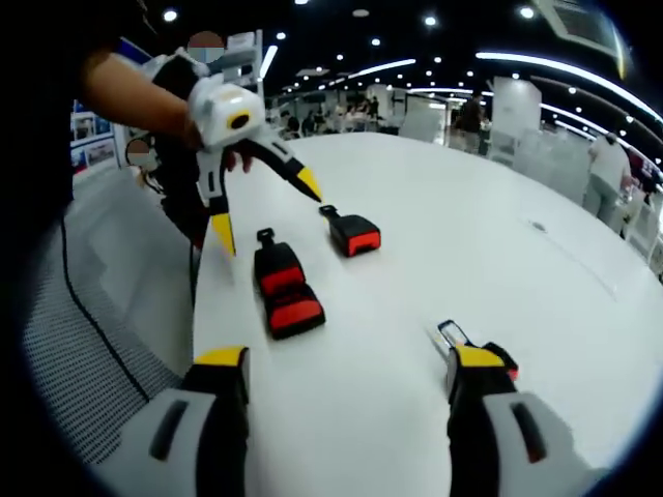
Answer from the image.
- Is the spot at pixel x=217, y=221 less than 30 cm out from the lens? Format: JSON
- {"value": true}
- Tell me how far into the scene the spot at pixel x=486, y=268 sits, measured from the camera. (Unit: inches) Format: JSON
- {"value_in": 9.5}
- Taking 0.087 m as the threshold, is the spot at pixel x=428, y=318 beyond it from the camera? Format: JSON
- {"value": true}
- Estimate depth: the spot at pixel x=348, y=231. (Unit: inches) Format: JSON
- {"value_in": 10.6}
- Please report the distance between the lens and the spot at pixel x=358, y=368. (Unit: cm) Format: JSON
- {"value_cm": 16.0}
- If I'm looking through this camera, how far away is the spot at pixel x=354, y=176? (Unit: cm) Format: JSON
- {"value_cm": 55.5}
